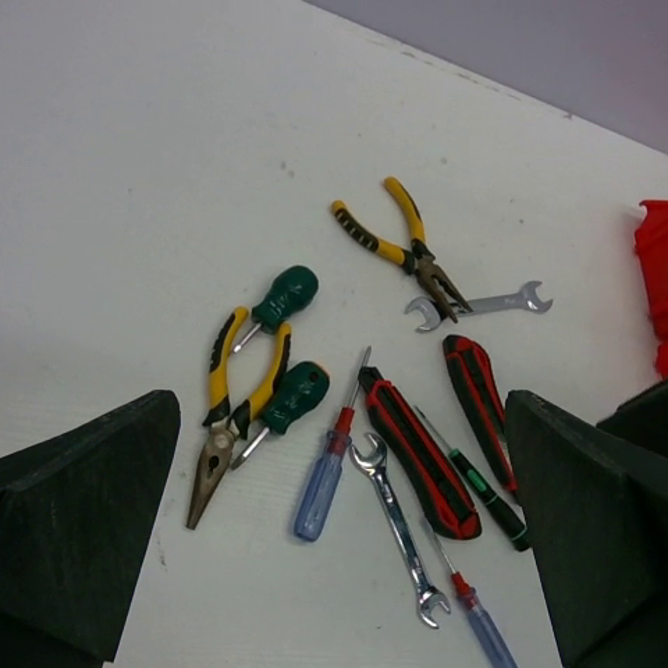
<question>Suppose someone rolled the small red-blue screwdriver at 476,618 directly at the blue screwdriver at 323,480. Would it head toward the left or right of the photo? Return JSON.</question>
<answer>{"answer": "left"}</answer>
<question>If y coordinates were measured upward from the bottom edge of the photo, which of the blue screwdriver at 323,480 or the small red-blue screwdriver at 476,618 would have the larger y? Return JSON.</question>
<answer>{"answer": "the blue screwdriver"}</answer>
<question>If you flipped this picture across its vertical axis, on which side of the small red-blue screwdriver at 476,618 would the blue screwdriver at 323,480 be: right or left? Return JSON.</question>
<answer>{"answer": "right"}</answer>
